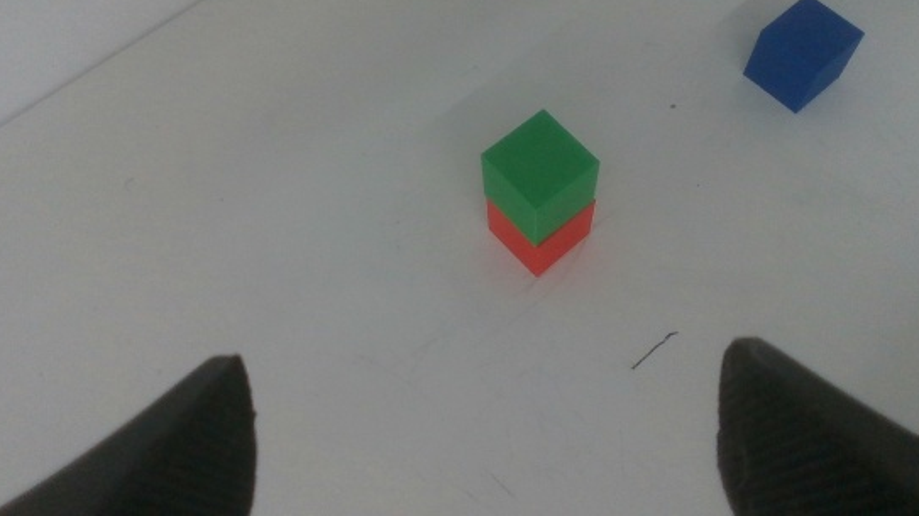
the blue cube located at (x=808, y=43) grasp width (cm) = 5.9
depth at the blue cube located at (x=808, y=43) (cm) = 51.4
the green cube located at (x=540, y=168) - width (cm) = 6.3
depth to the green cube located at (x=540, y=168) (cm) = 42.7
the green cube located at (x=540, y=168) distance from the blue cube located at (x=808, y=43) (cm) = 22.4
